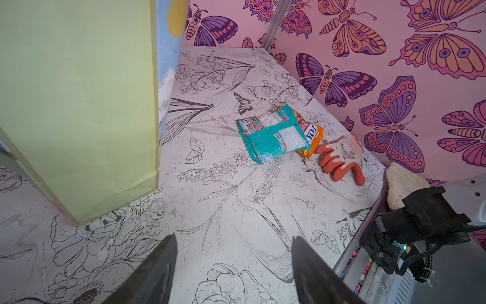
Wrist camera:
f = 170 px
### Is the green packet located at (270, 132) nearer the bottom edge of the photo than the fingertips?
No.

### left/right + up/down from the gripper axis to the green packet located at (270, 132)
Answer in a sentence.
You'd move 3.9 in to the right and 2.8 in down.

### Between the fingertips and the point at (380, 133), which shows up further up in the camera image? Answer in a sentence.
The point at (380, 133) is further up in the camera image.

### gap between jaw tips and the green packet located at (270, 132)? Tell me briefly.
About 14.1 in straight-line.

